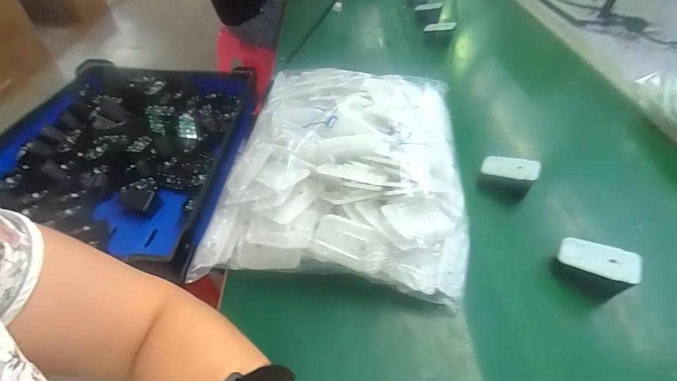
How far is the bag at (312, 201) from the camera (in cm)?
38.0
